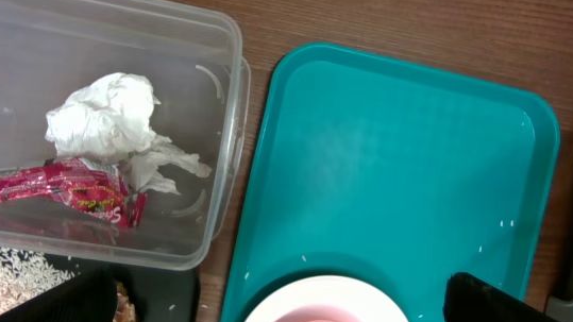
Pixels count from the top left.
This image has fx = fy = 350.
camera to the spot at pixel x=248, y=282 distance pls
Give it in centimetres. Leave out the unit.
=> 34.8
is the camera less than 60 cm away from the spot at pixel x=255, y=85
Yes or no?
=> Yes
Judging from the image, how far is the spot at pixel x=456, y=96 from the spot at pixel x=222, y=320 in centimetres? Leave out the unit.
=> 33.3
